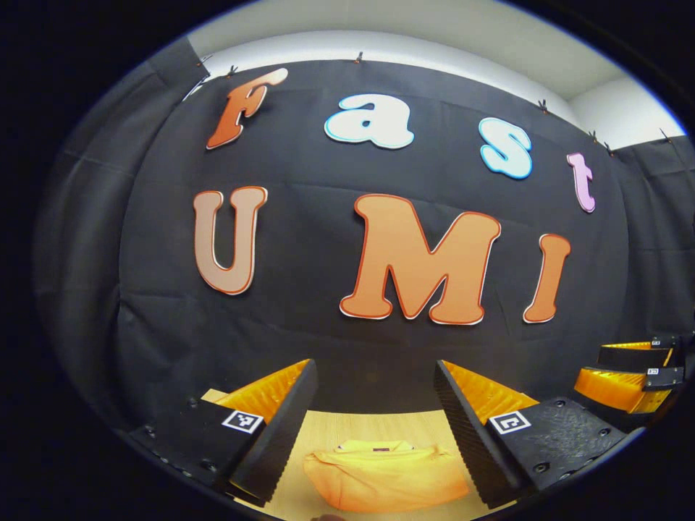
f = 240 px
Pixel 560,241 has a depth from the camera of 0.441 m.
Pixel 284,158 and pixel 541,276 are 0.785 m apart.
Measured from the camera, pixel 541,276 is 0.468 m away.
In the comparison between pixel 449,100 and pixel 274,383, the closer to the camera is pixel 274,383.
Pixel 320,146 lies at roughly 0.524 m from the camera.
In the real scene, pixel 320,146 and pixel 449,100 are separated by 0.413 m, point to point.
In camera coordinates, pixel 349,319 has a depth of 0.551 m.
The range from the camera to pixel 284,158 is 0.540 m.
